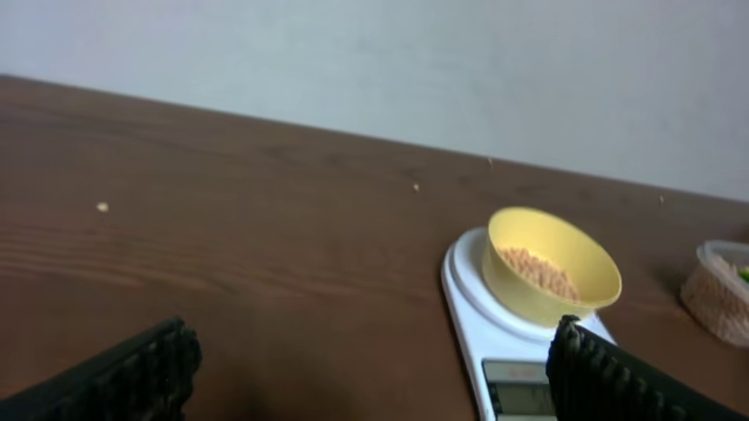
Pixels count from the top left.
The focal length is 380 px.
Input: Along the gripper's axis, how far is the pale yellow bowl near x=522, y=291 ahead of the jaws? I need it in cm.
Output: 16.9 centimeters
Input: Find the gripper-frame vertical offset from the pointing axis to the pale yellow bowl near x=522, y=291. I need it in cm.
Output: Down by 11.5 centimeters
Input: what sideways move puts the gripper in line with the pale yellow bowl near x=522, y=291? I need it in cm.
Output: Right by 11.4 centimeters
